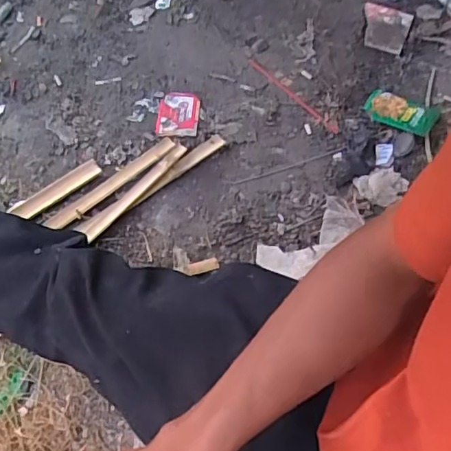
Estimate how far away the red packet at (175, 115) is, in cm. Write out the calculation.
Endpoints: (157, 115), (199, 115)
True size ≈ 7.8 cm
Apparent size = 199 - 157 = 42 px
Focal length ≈ 520 px
Distance from the camera = focal length × true size / apparent size = 520 × 7.8 / 42 = 96.6 cm
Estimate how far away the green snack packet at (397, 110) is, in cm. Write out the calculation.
Endpoints: (365, 102), (435, 124)
True size ≈ 13.4 cm
Apparent size = √((435 - 365)² + (124 - 102)²) = 73 px
Distance from the camera = focal length × true size / apparent size = 520 × 13.4 / 73 = 95.5 cm
